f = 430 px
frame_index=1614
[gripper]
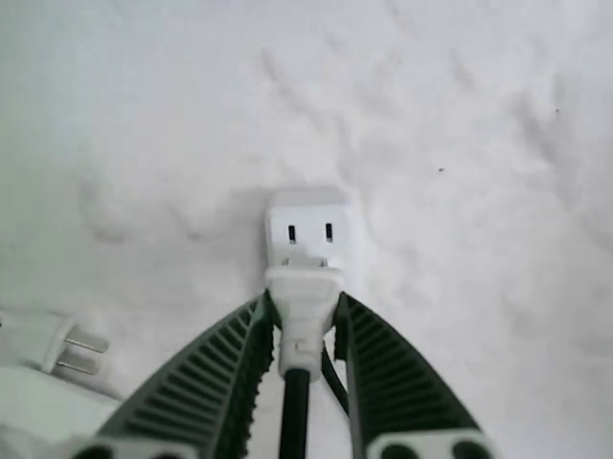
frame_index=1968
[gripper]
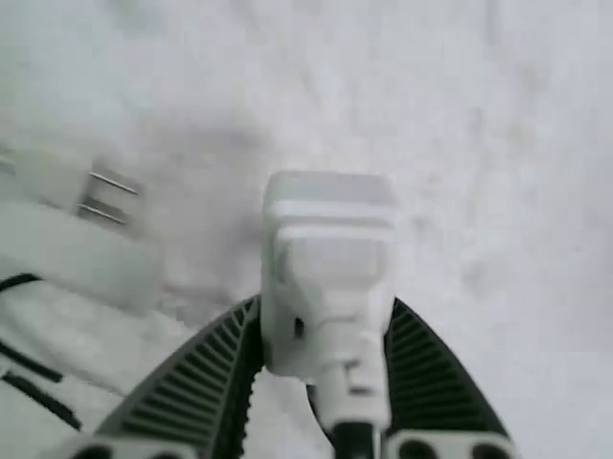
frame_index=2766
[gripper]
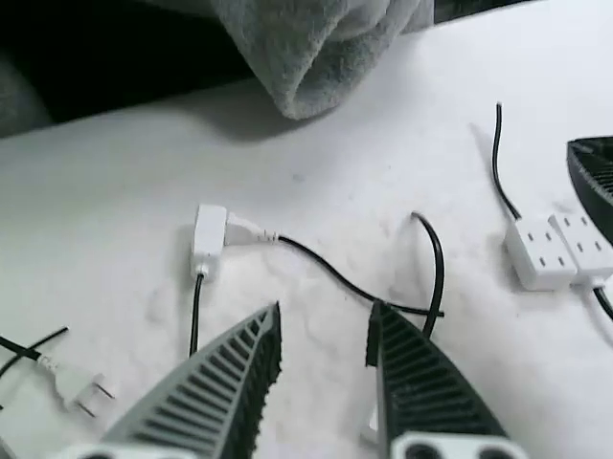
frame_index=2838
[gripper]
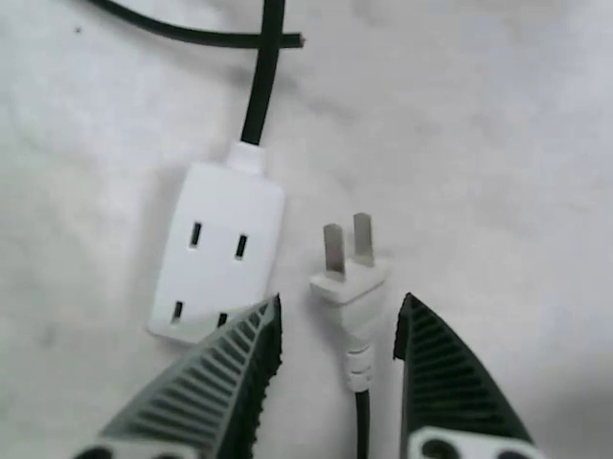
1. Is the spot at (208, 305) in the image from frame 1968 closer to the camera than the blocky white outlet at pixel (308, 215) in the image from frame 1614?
nope
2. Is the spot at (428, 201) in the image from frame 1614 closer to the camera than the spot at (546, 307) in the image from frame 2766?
yep
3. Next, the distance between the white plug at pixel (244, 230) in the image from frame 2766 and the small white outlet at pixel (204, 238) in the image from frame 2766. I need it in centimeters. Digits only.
3.0
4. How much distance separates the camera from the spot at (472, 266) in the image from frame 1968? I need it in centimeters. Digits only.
16.0
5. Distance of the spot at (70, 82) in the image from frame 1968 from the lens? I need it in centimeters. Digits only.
12.1
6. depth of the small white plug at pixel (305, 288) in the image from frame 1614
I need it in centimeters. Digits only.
12.4
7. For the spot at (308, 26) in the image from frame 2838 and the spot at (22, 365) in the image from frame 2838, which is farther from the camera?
spot at (22, 365) in the image from frame 2838
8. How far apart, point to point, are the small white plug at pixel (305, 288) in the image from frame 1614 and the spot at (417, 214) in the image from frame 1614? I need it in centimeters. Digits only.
5.1
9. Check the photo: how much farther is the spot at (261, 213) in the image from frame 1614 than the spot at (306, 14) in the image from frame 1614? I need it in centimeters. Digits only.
2.8
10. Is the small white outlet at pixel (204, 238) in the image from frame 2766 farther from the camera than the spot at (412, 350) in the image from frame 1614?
yep
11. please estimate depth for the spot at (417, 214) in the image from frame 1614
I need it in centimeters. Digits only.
14.9
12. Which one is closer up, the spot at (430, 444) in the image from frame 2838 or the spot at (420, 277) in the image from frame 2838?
spot at (430, 444) in the image from frame 2838
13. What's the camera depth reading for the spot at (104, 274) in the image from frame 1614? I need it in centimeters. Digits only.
16.8
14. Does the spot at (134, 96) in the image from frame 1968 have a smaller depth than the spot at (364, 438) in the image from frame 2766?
yep
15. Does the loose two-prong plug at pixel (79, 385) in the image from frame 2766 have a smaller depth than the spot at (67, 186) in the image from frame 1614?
nope
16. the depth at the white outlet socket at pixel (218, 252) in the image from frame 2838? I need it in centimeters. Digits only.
12.9
